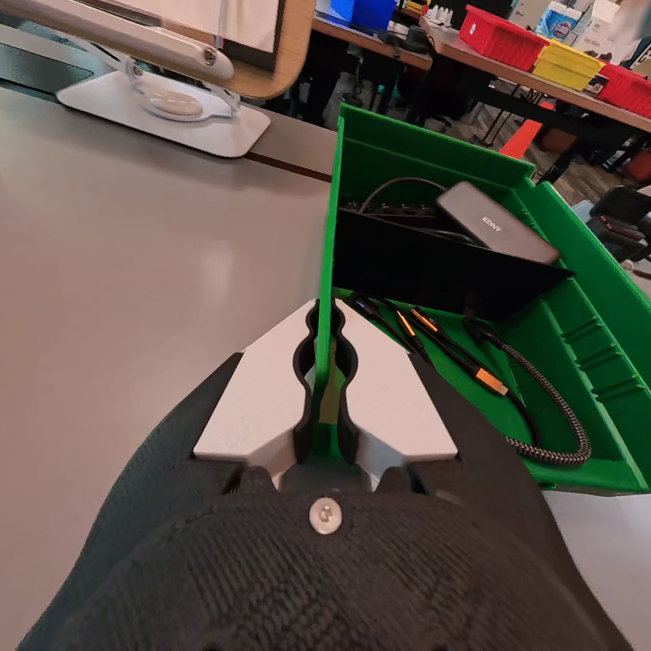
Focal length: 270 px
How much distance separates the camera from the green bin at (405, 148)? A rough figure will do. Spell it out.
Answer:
Two hundred eighty-three millimetres.
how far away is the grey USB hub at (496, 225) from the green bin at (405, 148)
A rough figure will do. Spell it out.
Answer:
One hundred twenty-three millimetres.
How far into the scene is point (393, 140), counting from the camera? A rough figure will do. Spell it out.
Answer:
Two hundred seventy-eight millimetres.
